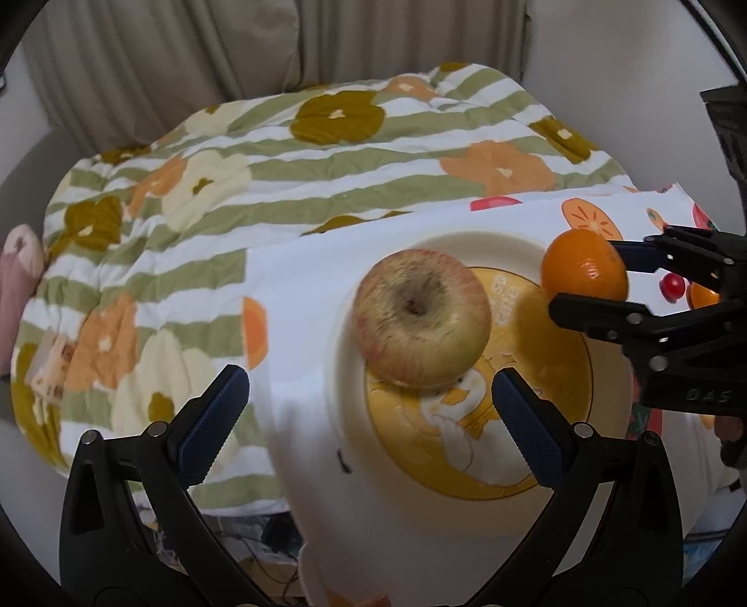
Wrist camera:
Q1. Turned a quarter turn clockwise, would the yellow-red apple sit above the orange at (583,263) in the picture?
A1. yes

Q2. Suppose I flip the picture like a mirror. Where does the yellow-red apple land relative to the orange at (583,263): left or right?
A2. right

